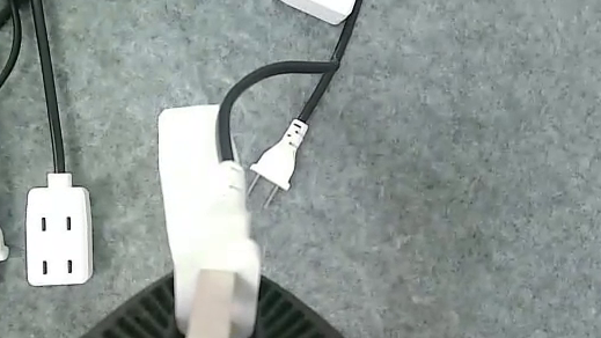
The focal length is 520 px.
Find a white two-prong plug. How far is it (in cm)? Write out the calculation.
Pixel: (276, 166)
Endpoints: (267, 150), (292, 173)
Apparent span = sqrt((292 - 267)**2 + (173 - 150)**2) = 34 px
Physical span ~ 1.9 cm
Depth = focal length * physical span / apparent span = 520 * 1.9 / 34 = 29.1 cm
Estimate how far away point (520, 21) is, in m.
0.342
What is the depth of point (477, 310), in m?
0.327
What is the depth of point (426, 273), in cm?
32.1
